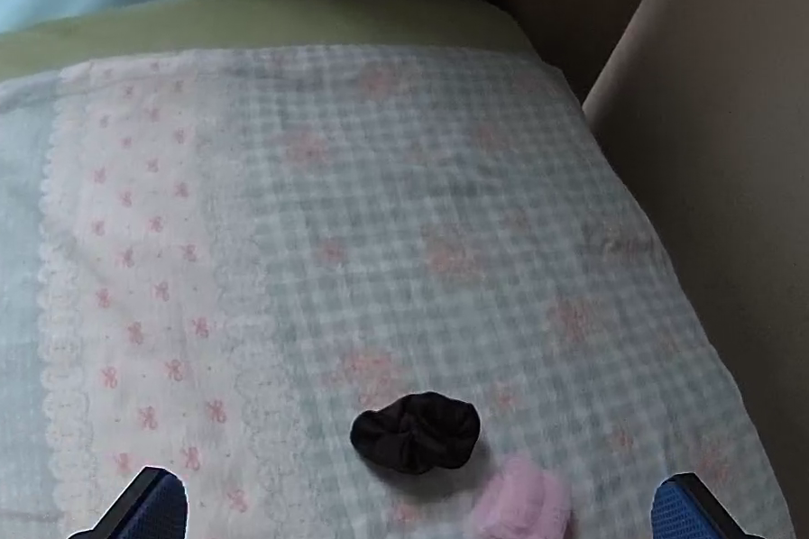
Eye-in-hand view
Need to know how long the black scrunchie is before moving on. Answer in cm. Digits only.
8.1
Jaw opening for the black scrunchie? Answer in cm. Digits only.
5.1
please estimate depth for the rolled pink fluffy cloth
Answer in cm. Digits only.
30.3
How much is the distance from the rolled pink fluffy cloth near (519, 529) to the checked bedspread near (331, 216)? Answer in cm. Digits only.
27.0
